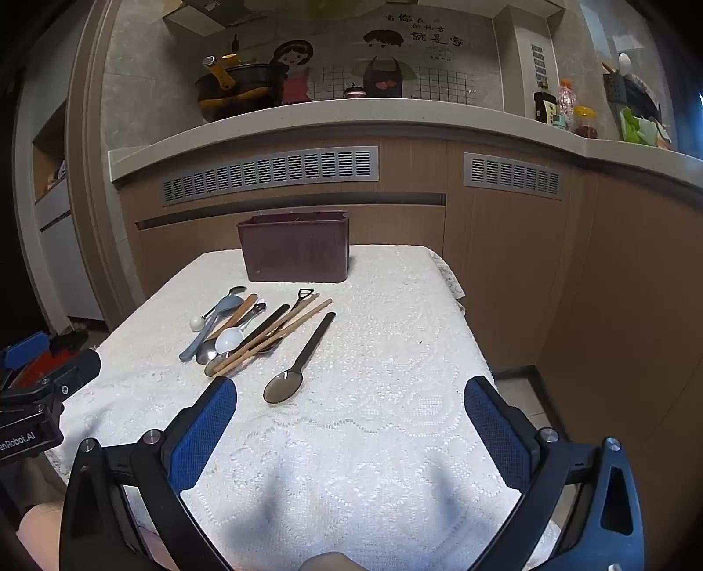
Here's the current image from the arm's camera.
Input: From the camera's point of view, which is nearer: the spot at pixel [559, 241] or the spot at pixel [144, 357]? Reply in plain English.
Output: Looks like the spot at pixel [144, 357].
Input: Can you tell how far the spot at pixel [364, 236] is from the camera? Report lengths in centimeters. Reply in plain English.
Output: Looks like 61.4 centimeters.
Input: Is the spot at pixel [385, 74] set back farther from the camera than the spot at pixel [533, 204]? (Y/N)
Output: Y.
Input: Does the spot at pixel [459, 244] lie farther from the camera than the spot at pixel [454, 362]? (Y/N)
Output: Y.
Input: Checking: how far is the spot at pixel [364, 236] from the spot at pixel [533, 204]? Report lengths in centimeters. Reply in plain English.
Output: Around 43.6 centimeters.
